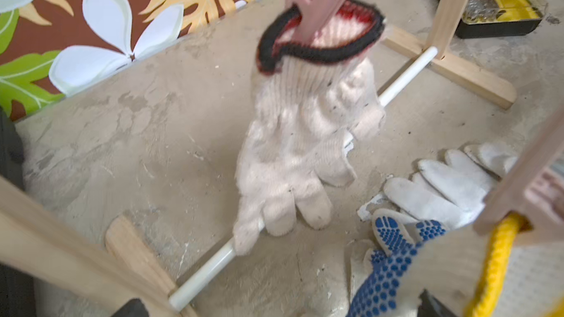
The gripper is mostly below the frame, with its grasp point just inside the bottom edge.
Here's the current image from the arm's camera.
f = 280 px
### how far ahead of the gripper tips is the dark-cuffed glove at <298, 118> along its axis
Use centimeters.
Close to 8.4 centimeters.

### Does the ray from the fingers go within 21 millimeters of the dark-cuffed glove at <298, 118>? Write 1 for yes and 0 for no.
0

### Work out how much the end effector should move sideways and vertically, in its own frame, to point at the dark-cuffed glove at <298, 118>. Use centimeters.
Move 0.8 centimeters right and 3.6 centimeters up.

